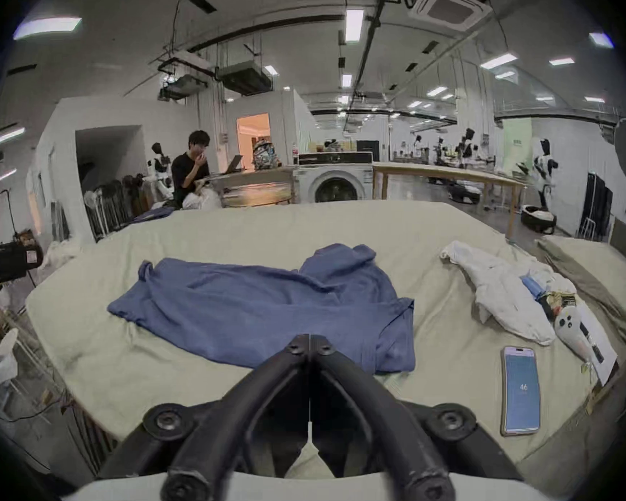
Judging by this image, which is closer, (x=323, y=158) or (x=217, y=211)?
(x=217, y=211)

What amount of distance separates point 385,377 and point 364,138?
8.72 meters

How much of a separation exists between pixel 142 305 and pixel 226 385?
31.4cm

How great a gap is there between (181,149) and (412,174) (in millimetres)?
6191

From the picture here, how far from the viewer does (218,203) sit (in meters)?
1.82

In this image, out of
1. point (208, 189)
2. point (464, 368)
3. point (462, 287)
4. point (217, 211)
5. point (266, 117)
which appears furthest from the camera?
point (266, 117)

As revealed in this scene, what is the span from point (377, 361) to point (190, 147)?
2203 millimetres

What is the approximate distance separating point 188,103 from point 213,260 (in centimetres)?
725.7

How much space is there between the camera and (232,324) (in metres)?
0.33

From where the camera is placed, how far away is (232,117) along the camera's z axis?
5610 mm

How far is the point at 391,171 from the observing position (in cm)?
149.3

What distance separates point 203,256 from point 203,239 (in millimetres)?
160

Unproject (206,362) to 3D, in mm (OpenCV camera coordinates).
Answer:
(-166, 178, 262)

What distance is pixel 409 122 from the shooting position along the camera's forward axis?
653.2 centimetres

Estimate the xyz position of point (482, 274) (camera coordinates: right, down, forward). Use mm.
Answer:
(371, 53, 345)

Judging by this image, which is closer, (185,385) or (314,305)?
(185,385)

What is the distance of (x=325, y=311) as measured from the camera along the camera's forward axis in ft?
1.13

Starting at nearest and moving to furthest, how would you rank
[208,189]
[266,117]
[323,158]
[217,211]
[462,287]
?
[462,287], [217,211], [323,158], [208,189], [266,117]

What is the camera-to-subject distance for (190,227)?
845 millimetres

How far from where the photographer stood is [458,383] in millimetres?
197

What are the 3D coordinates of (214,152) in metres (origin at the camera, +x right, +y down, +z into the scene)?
(-3.059, -3.041, 5.429)

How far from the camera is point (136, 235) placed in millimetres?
791

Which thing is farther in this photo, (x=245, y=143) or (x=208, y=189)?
(x=245, y=143)
